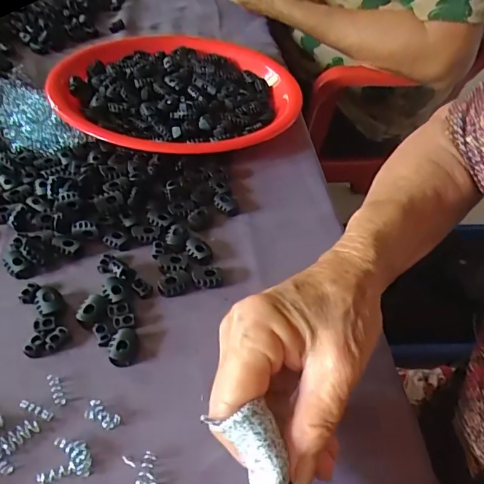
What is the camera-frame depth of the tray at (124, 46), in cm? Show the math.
Edge pixels: (45, 94), (301, 94)
True size across the line of sight ≈ 27.6 cm
Apparent size = 301 - 45 = 256 px
Focal length ≈ 450 px
Distance from the camera = focal length * true size / apparent size = 450 * 27.6 / 256 = 48.5 cm
